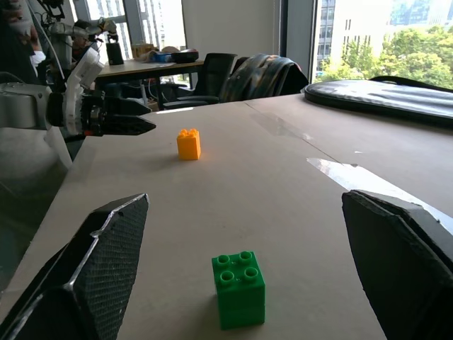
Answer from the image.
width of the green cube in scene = 3.1 centimeters
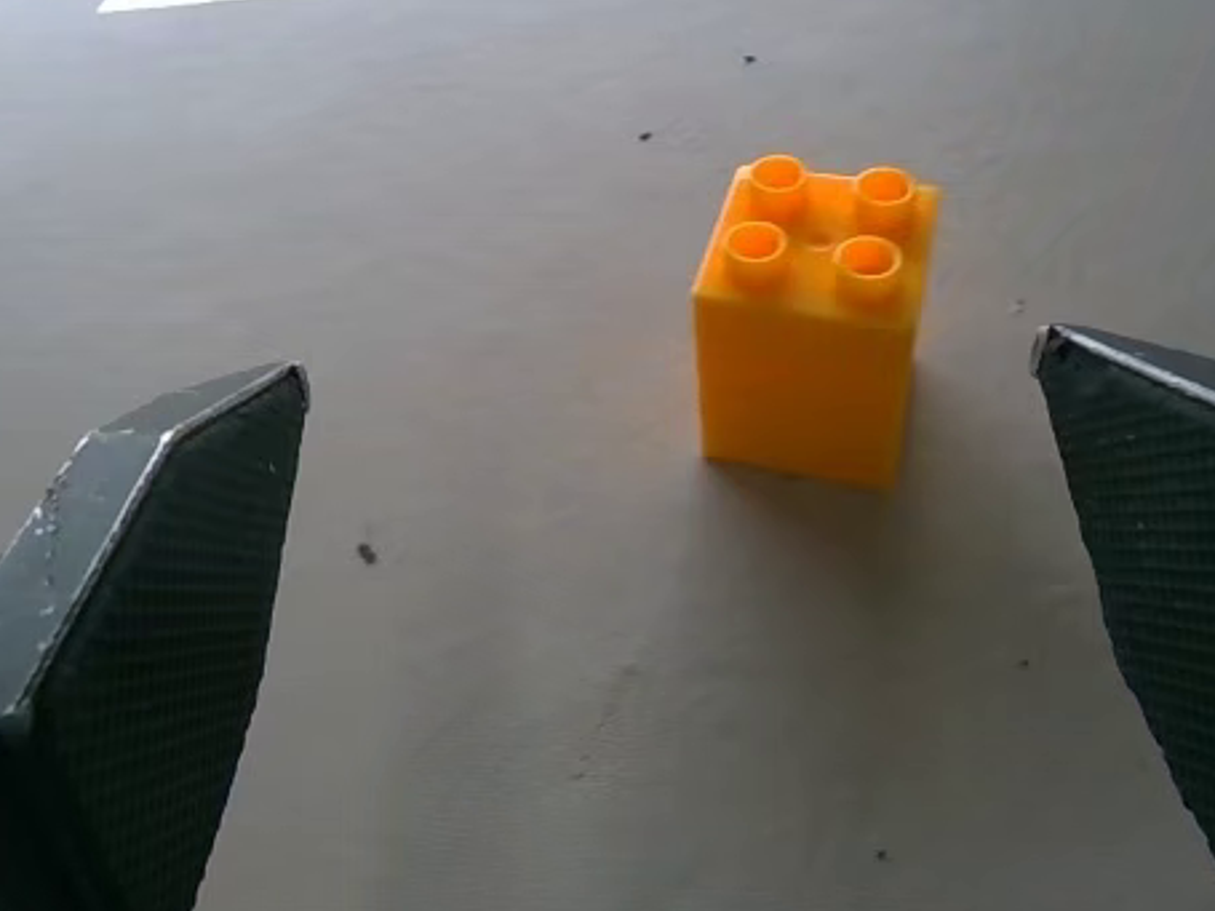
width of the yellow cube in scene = 2.9 centimeters
